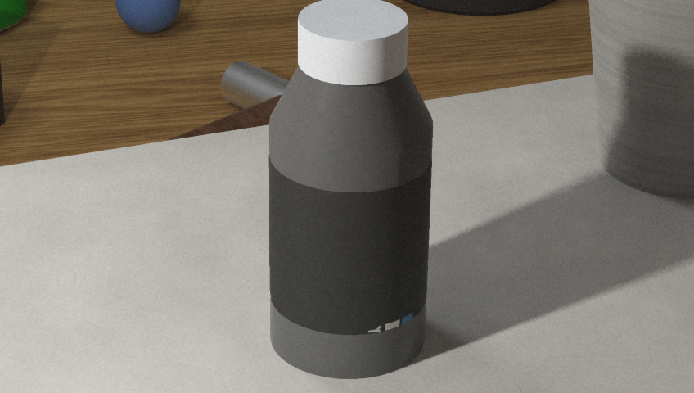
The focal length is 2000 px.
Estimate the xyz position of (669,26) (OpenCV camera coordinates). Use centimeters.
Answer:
(10.2, -5.4, 63.4)

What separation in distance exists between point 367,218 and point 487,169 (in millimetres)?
147

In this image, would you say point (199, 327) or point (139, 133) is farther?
point (139, 133)

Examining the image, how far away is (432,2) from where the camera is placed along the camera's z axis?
1365 mm

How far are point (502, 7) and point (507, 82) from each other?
0.342 ft

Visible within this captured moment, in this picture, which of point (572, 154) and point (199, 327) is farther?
point (572, 154)

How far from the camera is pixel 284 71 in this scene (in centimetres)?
128.1

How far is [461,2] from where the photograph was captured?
1.357 m

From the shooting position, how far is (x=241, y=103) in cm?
122.0

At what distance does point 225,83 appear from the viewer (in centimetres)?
122.4

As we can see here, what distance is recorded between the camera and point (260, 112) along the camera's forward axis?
117.2 cm

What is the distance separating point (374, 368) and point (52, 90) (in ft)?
2.348

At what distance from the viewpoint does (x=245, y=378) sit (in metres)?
0.571

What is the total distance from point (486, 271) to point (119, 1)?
2.395 feet

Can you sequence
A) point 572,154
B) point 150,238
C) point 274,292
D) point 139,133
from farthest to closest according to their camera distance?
1. point 139,133
2. point 572,154
3. point 150,238
4. point 274,292

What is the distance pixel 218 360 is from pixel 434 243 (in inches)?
3.76

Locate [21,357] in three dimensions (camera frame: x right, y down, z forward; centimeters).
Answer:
(-9.4, 4.7, 57.9)

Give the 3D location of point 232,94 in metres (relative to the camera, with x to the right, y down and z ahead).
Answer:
(-0.070, -0.062, 1.222)

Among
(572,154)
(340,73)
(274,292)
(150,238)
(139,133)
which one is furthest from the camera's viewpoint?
(139,133)

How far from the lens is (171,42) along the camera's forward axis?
51.88 inches

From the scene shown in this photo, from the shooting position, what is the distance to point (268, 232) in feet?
2.120

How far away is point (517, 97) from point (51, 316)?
218mm
